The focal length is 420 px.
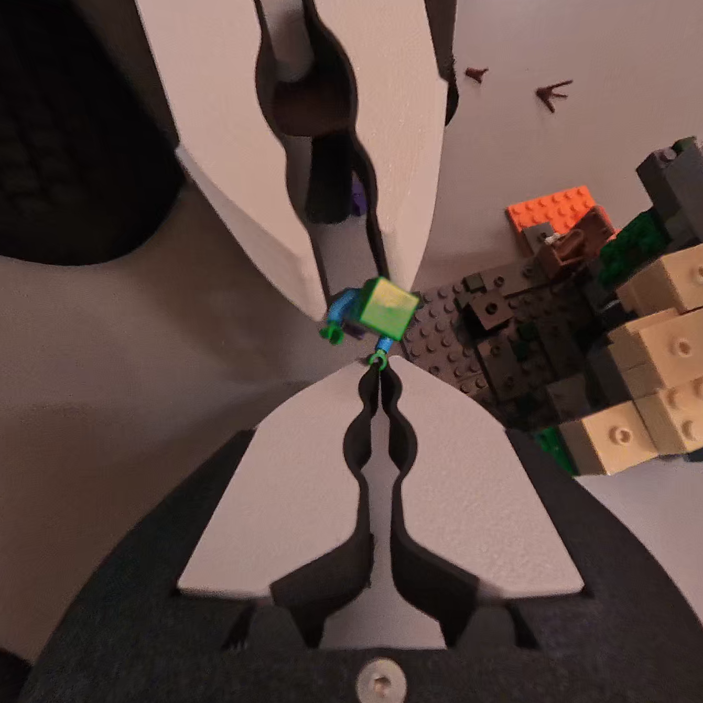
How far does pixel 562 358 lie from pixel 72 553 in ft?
0.761

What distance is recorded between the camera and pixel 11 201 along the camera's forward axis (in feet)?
0.668

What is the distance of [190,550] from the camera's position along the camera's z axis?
68 millimetres

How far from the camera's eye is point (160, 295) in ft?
0.696

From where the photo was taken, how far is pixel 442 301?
212 mm

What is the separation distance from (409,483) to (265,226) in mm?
73

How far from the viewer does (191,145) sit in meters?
0.111

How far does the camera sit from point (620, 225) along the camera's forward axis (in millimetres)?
229

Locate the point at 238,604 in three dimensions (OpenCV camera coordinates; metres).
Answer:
(-0.016, 0.038, 0.060)

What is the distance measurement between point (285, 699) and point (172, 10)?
0.138 meters

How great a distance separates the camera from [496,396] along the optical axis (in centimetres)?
19.4

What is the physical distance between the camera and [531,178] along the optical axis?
23.8 centimetres

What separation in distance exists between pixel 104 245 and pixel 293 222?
140mm

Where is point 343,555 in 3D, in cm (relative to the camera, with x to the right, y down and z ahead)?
(-0.1, 3.4, 6.7)

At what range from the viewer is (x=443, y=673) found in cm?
4.6

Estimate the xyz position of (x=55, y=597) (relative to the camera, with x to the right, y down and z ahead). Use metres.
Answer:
(-0.117, 0.100, 0.169)
